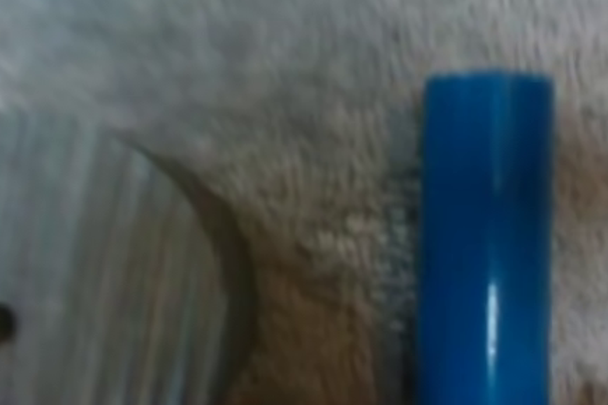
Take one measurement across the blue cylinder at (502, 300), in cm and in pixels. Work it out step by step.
Actual span ≈ 1.6 cm
Edges: (420, 299), (548, 301)
Span in the image = √((548 - 420)² + (301 - 299)²) = 128 px
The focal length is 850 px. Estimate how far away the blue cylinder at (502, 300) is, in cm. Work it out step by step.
Depth = focal length · actual span / span in the image = 850 · 1.6 / 128 = 10.6 cm
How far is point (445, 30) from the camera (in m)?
0.121
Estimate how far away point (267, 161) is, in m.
0.118
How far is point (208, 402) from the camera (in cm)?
9.5
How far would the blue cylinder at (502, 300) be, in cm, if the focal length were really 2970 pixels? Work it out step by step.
Depth = focal length · actual span / span in the image = 2970 · 1.6 / 128 = 37.1 cm
